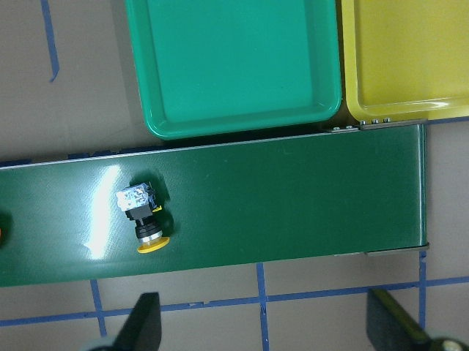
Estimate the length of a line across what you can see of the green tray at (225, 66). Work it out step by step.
Real size ≈ 25.0 cm
Opposite edges: (136, 70), (338, 57)
Size in the image = √((338 − 136)² + (70 − 57)²) = 202 px
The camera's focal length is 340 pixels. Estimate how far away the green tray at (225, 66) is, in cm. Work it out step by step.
Distance = focal length × real size / size in the image = 340 × 25.0 / 202 = 42.1 cm
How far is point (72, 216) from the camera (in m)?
0.41
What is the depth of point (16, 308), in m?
0.51
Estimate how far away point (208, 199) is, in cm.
41.1
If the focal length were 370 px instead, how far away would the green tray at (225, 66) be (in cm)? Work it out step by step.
Distance = focal length × real size / size in the image = 370 × 25.0 / 202 = 45.8 cm
